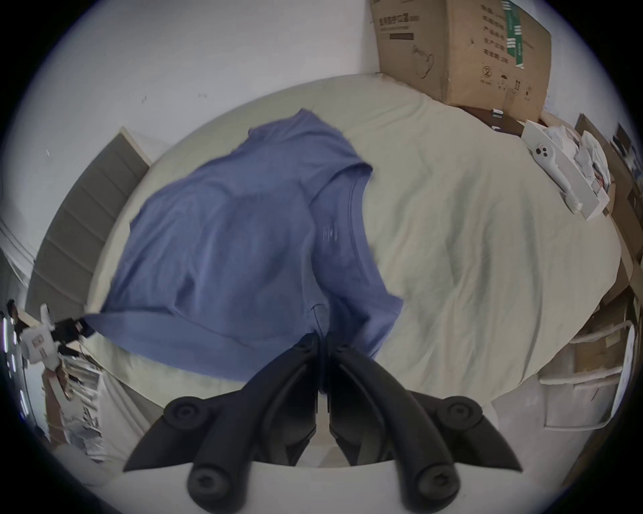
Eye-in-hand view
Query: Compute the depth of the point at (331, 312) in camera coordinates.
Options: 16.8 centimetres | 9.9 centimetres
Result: 16.8 centimetres
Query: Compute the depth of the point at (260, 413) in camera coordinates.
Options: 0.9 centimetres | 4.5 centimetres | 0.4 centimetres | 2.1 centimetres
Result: 4.5 centimetres
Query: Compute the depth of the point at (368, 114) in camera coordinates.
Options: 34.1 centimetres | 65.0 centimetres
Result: 34.1 centimetres
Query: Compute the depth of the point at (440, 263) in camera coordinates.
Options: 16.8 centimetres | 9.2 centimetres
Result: 16.8 centimetres
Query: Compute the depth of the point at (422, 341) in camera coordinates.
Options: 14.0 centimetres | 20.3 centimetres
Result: 14.0 centimetres
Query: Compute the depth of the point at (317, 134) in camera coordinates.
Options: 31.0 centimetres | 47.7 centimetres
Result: 31.0 centimetres
